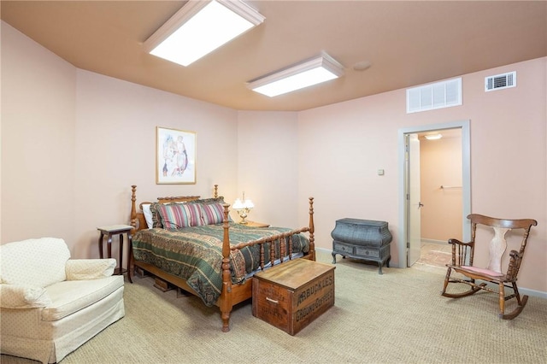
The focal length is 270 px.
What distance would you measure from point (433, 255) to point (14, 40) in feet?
21.8

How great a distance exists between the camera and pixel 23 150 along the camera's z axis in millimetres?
2732

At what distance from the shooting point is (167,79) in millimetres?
3881

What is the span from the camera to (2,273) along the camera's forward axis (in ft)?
7.09

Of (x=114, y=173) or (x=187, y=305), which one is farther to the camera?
(x=114, y=173)

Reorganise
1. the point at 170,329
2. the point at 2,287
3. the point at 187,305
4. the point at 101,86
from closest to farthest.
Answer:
the point at 2,287, the point at 170,329, the point at 187,305, the point at 101,86

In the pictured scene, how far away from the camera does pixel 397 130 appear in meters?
4.30

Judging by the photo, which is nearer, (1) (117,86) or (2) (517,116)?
(2) (517,116)

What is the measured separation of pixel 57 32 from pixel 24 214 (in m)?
1.85

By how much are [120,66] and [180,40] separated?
4.39ft

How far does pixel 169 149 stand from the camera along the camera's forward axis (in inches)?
177

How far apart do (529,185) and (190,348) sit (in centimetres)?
413

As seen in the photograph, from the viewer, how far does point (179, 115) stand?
4.63 m

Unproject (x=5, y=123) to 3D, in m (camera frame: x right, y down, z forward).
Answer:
(-2.53, -0.55, 2.54)

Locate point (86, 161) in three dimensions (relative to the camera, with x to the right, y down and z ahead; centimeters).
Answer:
(-252, -28, 363)

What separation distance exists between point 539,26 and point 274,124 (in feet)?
12.9

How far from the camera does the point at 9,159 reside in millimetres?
2588

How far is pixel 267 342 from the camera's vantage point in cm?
230

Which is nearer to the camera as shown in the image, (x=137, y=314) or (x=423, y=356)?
(x=423, y=356)

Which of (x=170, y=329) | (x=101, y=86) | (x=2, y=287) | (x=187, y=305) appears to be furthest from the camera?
(x=101, y=86)

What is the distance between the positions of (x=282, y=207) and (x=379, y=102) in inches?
104

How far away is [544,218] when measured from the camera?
3.15 m

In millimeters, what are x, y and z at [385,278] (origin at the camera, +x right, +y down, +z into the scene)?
(1603, 1372, 3830)
